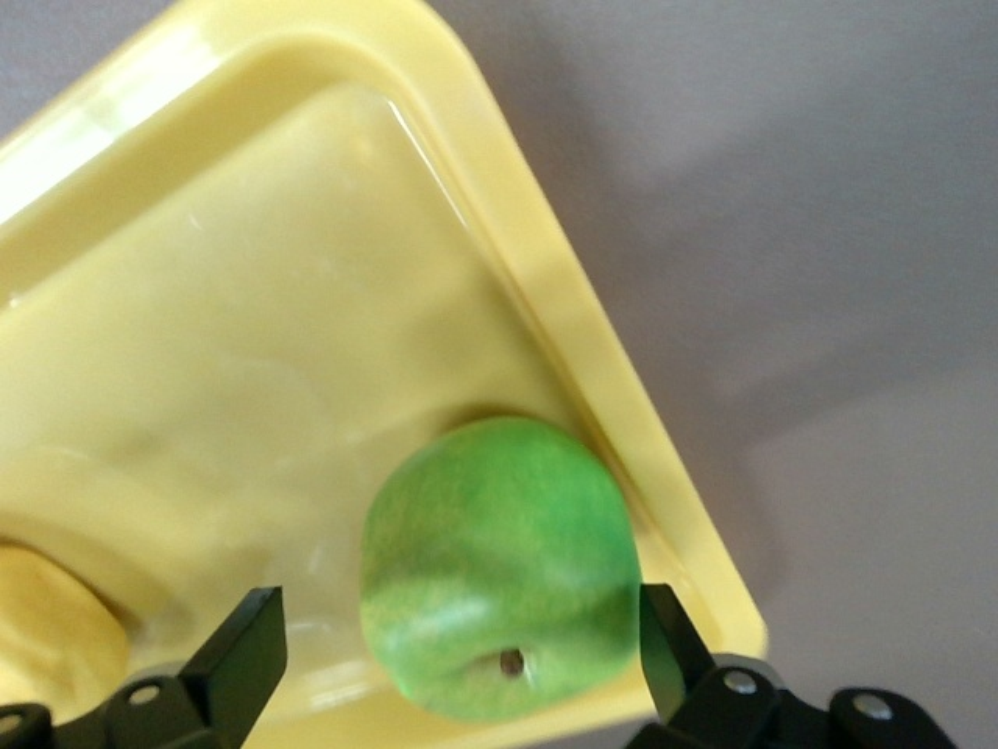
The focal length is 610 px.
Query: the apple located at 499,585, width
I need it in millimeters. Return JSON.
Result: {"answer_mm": 74}
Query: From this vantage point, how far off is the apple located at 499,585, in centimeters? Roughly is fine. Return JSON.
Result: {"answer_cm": 14}
